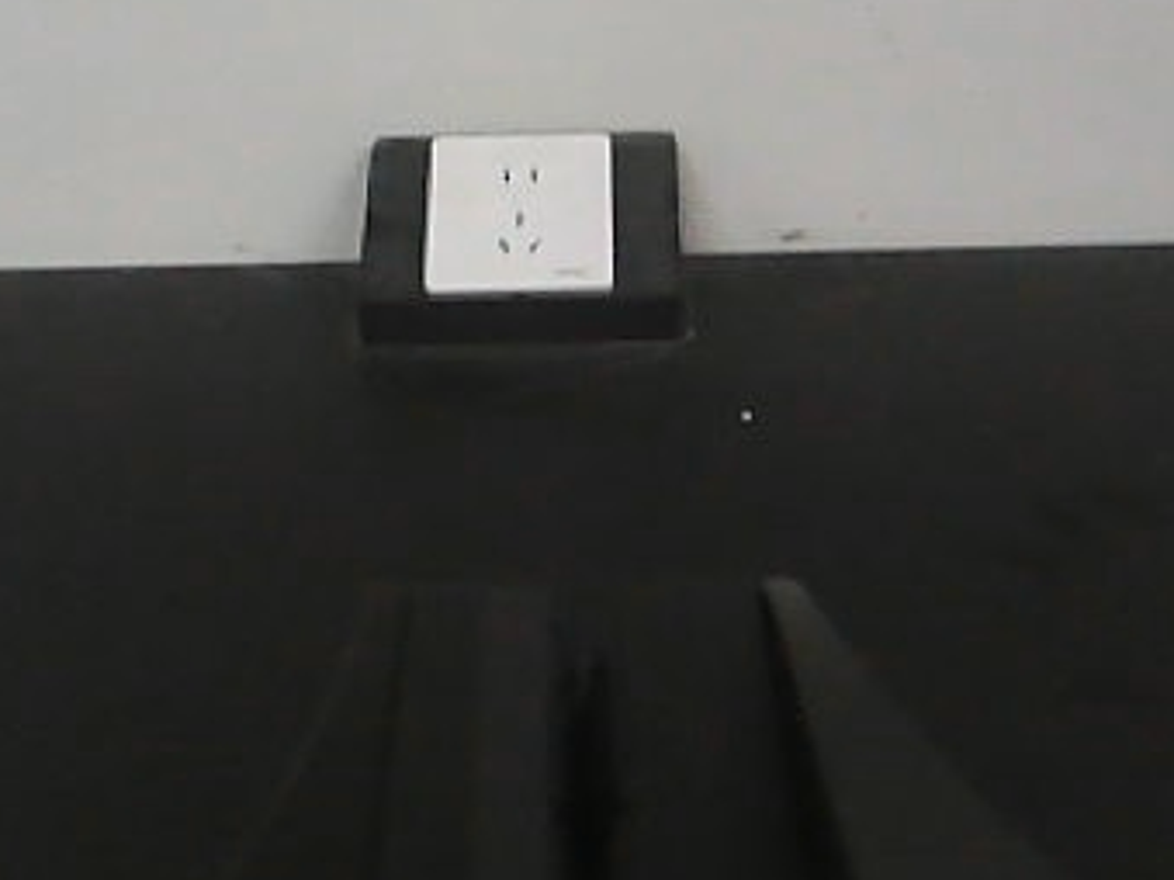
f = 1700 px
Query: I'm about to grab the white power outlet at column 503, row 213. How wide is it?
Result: Best guess: 3.3 inches.
